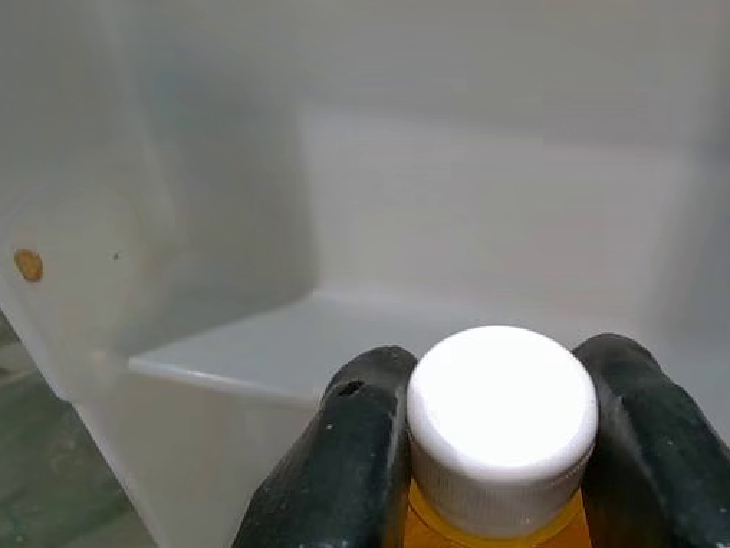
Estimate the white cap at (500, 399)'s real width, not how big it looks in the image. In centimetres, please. 2.4 cm
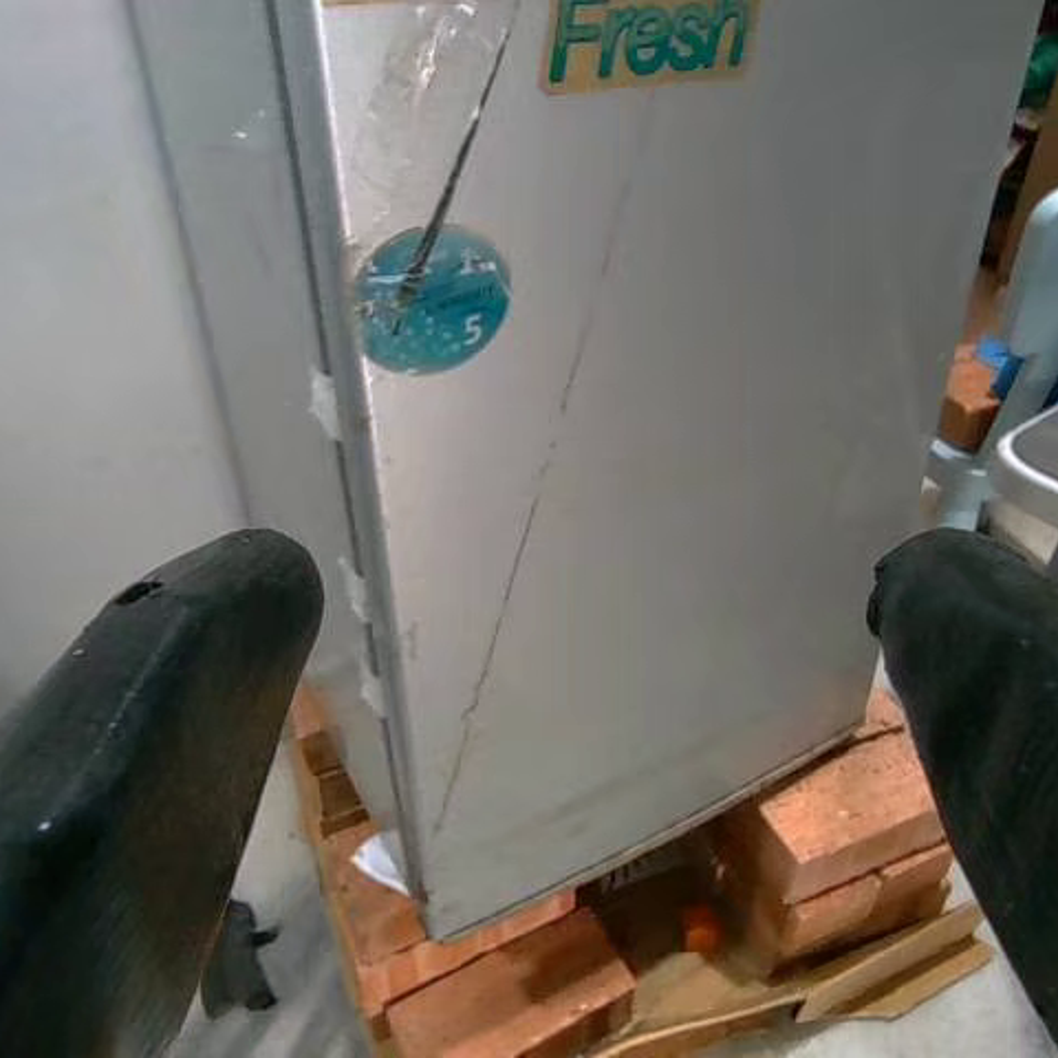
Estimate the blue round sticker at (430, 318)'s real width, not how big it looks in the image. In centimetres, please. 7.4 cm
